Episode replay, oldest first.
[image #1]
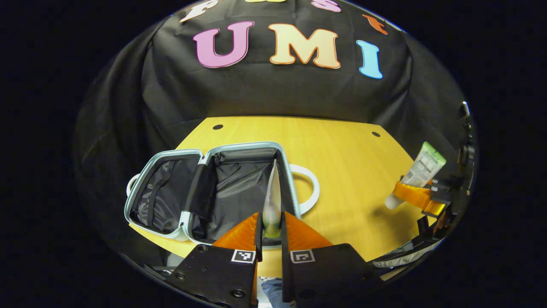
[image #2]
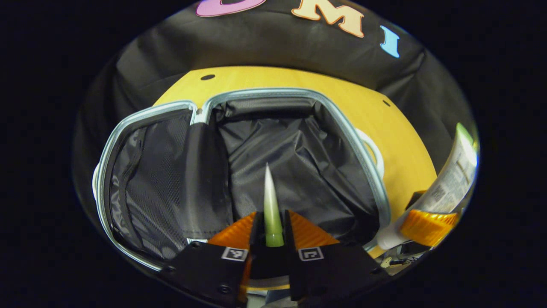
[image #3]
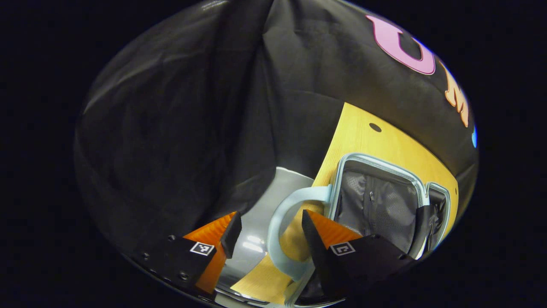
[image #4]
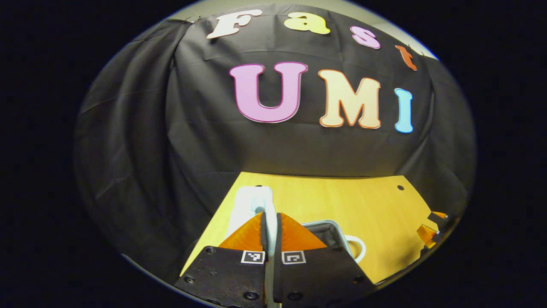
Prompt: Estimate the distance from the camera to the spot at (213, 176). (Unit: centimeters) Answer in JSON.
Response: {"estimate_cm": 76.9}

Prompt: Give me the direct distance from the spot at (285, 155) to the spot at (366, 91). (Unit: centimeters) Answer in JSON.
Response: {"estimate_cm": 55.9}

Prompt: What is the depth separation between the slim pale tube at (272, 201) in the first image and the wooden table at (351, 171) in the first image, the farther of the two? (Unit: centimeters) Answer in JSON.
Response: {"estimate_cm": 29.0}

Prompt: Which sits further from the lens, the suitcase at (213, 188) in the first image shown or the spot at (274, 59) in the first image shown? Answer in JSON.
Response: {"estimate": "spot at (274, 59) in the first image shown"}

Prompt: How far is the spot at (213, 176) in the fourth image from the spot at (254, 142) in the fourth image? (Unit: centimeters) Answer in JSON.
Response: {"estimate_cm": 36.2}

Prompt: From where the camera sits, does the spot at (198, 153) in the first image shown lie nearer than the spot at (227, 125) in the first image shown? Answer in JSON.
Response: {"estimate": true}

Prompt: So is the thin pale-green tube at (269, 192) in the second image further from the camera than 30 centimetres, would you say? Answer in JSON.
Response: {"estimate": false}

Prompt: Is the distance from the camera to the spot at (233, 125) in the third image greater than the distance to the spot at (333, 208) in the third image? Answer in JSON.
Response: {"estimate": true}

